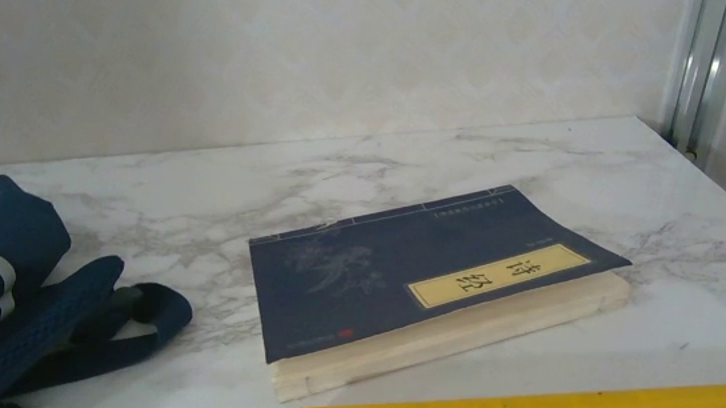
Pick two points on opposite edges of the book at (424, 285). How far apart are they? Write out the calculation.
True size ~ 18.4 cm
Endpoints: (262, 321), (600, 247)
Size in pixels = sqrt((600 - 262)**2 + (321 - 247)**2) = 346 px
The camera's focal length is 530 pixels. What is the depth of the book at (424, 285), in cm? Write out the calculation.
Depth = focal length * true size / size in pixels = 530 * 18.4 / 346 = 28.2 cm
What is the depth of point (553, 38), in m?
0.44
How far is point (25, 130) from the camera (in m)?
0.47
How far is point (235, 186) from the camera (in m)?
0.42
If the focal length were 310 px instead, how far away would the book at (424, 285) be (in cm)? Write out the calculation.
Depth = focal length * true size / size in pixels = 310 * 18.4 / 346 = 16.5 cm
